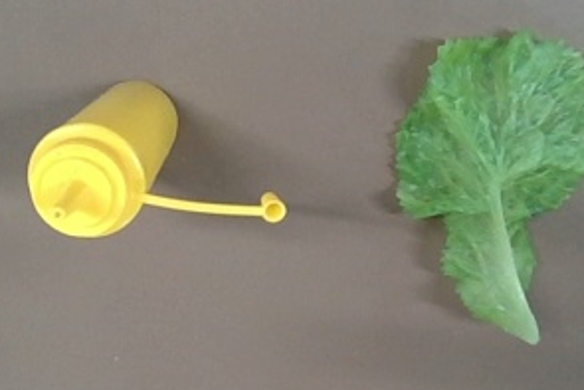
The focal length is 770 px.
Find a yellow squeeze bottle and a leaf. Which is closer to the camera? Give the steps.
Yellow squeeze bottle: pixel (96, 165), depth ≈ 29.7 cm
Leaf: pixel (509, 125), depth ≈ 41.7 cm
Compare the depths: 29.7 < 41.7
Closer to the camera: yellow squeeze bottle
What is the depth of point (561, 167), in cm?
42.4
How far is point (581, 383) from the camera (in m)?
0.491
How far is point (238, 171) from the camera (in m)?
0.450
